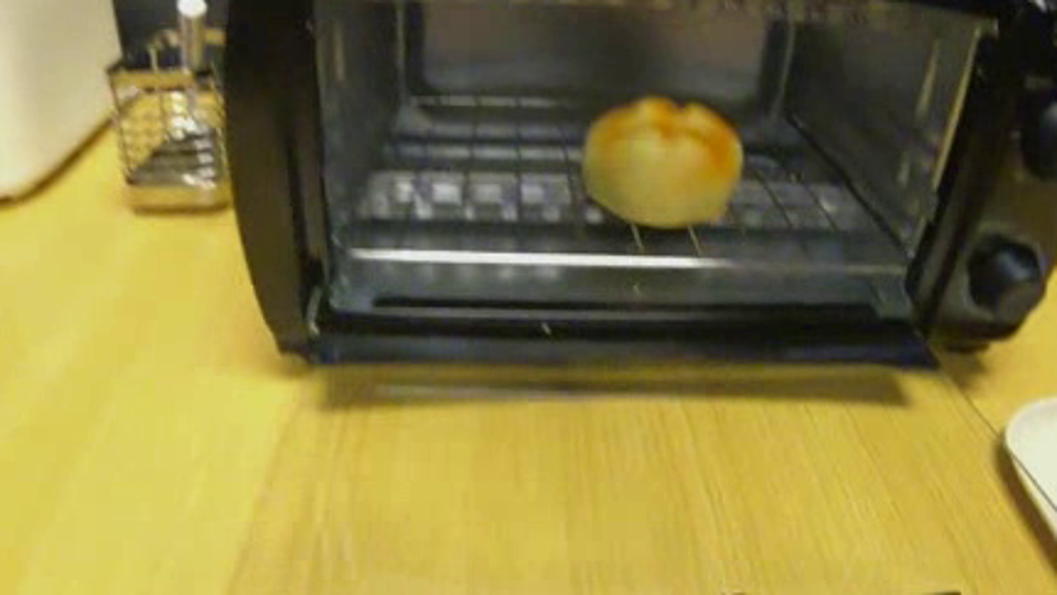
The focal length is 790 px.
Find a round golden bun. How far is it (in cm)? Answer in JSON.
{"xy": [660, 163], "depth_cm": 31.4}
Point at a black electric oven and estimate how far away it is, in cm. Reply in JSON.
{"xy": [441, 40], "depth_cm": 44.8}
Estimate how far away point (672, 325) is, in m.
0.305
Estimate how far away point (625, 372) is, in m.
0.315
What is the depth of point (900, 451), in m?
0.277
